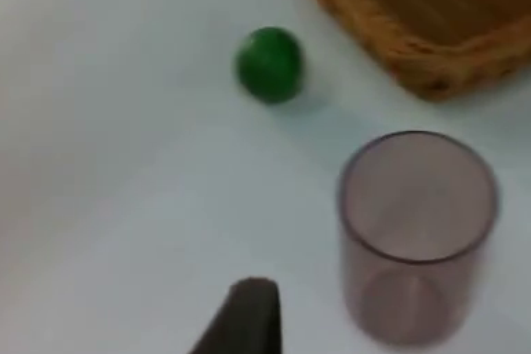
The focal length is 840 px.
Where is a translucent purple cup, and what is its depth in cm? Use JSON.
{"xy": [417, 190], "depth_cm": 40.3}
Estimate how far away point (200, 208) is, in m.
0.475
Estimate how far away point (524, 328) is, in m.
0.423
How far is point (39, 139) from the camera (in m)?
0.511
